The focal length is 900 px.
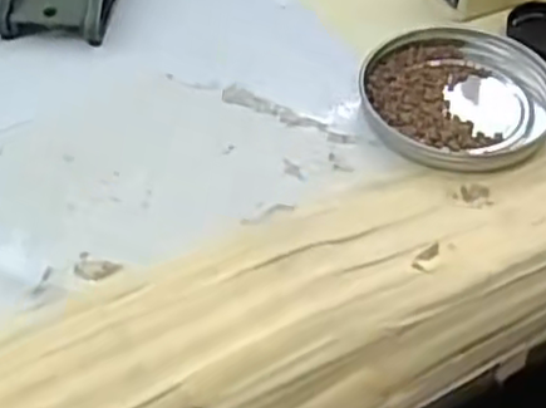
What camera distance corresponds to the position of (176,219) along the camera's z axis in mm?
318

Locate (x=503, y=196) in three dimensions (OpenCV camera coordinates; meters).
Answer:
(0.084, -0.003, 0.323)

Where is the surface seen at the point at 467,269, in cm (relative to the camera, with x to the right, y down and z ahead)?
(6.5, 2.2, 29.9)

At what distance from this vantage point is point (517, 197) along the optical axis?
0.323 m

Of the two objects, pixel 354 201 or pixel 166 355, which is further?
pixel 354 201

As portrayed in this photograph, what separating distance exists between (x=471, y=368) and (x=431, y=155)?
0.261 ft

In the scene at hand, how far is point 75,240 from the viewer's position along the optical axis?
12.32 inches

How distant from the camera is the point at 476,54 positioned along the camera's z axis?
1.233 ft

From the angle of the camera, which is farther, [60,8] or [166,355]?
[60,8]

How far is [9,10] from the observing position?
38.3 cm

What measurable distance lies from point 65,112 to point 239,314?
0.403 feet

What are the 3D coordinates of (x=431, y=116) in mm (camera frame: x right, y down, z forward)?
(62, -35, 350)

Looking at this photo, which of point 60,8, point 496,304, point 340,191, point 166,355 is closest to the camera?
point 166,355

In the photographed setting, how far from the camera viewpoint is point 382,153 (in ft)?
1.113

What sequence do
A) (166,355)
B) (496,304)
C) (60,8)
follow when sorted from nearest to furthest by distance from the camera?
(166,355) < (496,304) < (60,8)

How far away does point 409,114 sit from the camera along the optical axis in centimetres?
35.0

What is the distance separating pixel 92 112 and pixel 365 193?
0.113 metres

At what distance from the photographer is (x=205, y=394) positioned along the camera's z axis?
266mm

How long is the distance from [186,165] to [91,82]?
6.4 cm

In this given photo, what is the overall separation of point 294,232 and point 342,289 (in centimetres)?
2.8

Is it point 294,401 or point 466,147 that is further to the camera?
point 466,147

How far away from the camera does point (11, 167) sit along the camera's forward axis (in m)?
0.336
